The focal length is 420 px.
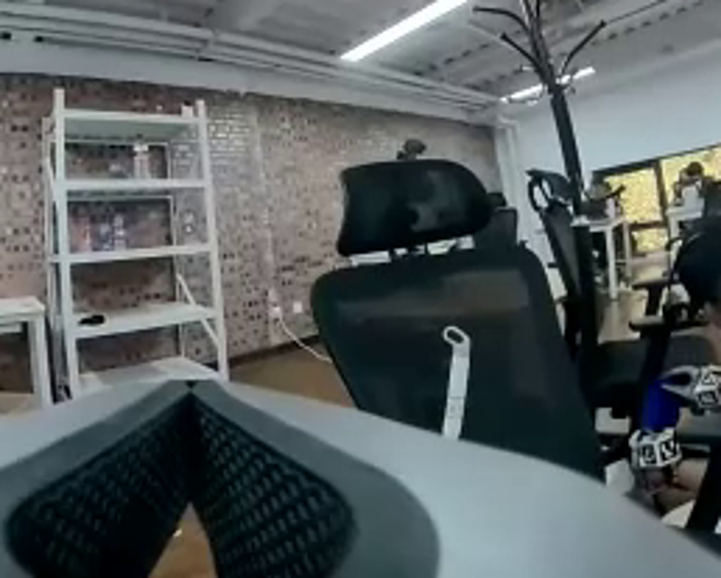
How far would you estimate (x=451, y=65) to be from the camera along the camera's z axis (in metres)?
4.730

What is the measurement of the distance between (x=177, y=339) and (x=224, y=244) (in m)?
0.817

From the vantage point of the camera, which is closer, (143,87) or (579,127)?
(143,87)

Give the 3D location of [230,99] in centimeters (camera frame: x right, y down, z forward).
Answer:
(-101.8, -156.9, 315.1)

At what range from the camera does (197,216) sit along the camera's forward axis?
9.596ft

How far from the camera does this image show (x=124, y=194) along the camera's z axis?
2514 mm

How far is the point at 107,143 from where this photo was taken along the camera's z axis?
2401 millimetres

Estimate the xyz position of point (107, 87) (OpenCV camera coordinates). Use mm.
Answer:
(-1737, -1398, 2366)

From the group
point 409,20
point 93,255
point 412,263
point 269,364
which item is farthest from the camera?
point 269,364

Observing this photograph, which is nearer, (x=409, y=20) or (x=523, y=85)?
(x=409, y=20)

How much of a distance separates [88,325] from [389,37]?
272.5cm

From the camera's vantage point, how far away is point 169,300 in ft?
9.338

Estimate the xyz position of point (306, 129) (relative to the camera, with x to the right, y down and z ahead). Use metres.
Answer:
(-0.450, -1.459, 3.739)

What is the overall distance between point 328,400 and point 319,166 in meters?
2.178

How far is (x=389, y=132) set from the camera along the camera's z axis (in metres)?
4.584

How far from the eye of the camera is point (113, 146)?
243.4 cm

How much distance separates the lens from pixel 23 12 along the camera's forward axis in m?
1.519

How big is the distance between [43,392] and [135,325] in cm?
63.7

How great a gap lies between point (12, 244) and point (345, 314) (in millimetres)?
2476

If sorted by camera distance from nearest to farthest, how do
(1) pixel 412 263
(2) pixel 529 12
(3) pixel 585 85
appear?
1. (1) pixel 412 263
2. (2) pixel 529 12
3. (3) pixel 585 85

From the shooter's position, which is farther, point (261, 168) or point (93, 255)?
point (261, 168)

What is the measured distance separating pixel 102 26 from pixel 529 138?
16.784ft

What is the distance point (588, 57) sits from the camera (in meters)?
4.457
